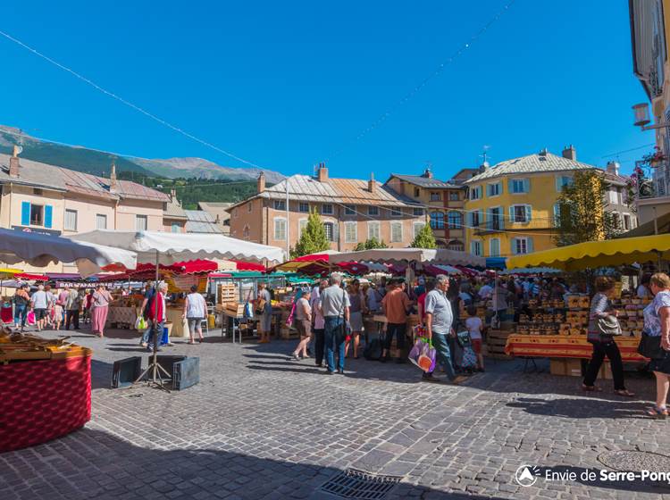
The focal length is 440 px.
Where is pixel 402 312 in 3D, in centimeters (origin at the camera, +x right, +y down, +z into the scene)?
(140, 129, 914)

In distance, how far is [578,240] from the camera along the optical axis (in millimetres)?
18094

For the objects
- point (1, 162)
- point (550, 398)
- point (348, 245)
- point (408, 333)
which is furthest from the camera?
point (348, 245)

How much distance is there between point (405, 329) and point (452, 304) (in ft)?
3.67

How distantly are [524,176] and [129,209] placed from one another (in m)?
37.8

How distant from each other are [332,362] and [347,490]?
186 inches

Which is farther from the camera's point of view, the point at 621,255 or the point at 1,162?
the point at 1,162

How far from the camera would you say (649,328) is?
531cm

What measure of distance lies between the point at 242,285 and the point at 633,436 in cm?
2077

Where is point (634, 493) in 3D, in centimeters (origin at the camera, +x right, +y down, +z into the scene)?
(222, 180, 326)

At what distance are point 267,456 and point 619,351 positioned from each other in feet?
17.5

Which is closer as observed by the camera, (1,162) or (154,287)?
(154,287)

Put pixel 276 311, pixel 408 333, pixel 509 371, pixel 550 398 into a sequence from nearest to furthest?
pixel 550 398
pixel 509 371
pixel 408 333
pixel 276 311

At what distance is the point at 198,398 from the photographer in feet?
20.7

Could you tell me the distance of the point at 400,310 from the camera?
9.11m

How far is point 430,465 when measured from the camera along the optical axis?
3932 mm

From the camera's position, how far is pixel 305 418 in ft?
17.5

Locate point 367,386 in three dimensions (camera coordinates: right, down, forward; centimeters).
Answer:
(53, 221, 714)

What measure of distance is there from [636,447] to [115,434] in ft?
17.3

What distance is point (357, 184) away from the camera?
50844 mm

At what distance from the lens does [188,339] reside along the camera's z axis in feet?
45.7

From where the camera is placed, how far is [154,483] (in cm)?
359

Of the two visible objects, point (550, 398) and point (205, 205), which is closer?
point (550, 398)
